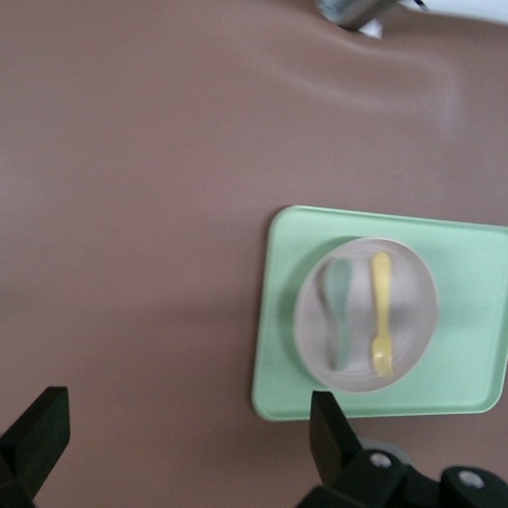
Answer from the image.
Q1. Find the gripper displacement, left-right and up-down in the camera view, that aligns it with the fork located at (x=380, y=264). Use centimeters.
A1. Shift 21.5 cm right and 2.5 cm up.

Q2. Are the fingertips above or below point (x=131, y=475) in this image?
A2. The fingertips appear above point (x=131, y=475) in the image.

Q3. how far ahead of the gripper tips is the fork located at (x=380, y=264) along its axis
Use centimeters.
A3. Close to 35.1 cm.

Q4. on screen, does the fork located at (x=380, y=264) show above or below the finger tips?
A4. The fork located at (x=380, y=264) appears above the finger tips in the image.

